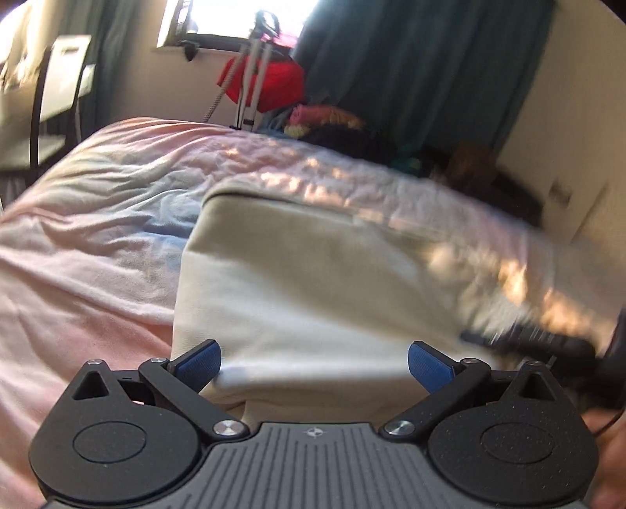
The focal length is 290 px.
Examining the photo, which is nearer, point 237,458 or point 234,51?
point 237,458

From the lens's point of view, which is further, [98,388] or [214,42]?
[214,42]

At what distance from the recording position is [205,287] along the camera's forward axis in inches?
8.34

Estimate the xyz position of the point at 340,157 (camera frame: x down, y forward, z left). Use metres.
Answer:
(-0.286, 0.696, -0.063)

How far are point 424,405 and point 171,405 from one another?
71 mm

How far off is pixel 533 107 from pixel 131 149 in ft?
7.324

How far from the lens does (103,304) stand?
20.6 centimetres

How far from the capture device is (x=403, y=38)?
1194 millimetres

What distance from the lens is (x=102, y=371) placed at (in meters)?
0.076

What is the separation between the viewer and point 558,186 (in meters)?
1.214

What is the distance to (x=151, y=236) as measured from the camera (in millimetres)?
292

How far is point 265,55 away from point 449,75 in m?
1.106

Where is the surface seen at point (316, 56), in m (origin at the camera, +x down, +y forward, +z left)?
(-1.131, 1.231, -0.005)

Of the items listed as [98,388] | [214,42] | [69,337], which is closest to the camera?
[98,388]

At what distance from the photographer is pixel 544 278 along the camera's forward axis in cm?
62.3

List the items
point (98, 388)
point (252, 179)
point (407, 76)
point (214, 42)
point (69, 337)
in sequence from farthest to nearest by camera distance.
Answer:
point (407, 76) > point (214, 42) > point (252, 179) > point (69, 337) > point (98, 388)

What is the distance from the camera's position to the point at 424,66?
131.2 centimetres

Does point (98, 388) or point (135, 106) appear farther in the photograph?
point (135, 106)

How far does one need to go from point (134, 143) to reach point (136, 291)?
1.219 ft

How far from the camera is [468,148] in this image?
150.0 centimetres

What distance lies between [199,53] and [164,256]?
1558 millimetres

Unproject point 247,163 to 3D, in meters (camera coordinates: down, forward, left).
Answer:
(-0.202, 0.515, 0.128)

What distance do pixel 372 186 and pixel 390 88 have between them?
1.199 metres
